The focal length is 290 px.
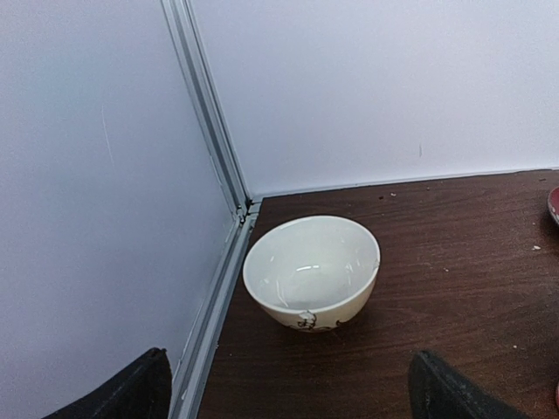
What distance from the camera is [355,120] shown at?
419 millimetres

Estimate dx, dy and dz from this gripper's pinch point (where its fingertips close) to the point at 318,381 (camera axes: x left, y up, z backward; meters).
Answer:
(-0.024, -0.081, -0.122)

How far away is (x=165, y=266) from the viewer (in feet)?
0.994

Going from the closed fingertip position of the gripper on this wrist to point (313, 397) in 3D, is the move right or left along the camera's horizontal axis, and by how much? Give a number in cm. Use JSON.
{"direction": "right", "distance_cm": 1.9}

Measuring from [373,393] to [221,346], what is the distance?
0.148 metres

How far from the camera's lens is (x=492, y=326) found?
8.24 inches

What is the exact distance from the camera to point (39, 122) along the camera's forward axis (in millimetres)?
156

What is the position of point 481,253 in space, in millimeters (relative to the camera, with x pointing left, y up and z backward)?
(-218, -39, -279)

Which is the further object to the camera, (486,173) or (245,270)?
(486,173)

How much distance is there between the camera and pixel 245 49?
1.233 ft

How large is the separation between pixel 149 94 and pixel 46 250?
0.719 ft

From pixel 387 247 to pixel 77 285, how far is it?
12.29 inches

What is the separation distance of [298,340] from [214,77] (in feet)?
1.247

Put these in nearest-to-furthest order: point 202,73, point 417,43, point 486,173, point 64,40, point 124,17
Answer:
1. point 64,40
2. point 124,17
3. point 417,43
4. point 202,73
5. point 486,173

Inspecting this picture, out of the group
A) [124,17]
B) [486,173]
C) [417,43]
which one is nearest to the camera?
[124,17]

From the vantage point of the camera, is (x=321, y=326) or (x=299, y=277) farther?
(x=299, y=277)

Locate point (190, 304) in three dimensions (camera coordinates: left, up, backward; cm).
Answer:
(11.8, -10.5, -33.7)

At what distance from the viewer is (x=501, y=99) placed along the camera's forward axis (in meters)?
0.354

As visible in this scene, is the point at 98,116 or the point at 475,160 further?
the point at 475,160

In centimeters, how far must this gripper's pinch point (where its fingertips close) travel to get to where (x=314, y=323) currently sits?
12.4

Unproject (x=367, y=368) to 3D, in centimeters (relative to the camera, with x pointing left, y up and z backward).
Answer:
(-6.6, -12.4, -21.5)

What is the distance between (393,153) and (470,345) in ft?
1.045

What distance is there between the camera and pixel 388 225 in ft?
1.168

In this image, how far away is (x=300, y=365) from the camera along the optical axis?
0.232 meters

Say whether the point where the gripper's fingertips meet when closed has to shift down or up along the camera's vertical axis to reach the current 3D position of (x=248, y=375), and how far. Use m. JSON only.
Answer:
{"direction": "down", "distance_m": 0.086}

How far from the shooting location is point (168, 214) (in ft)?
1.062

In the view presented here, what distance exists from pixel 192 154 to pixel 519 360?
0.449 metres
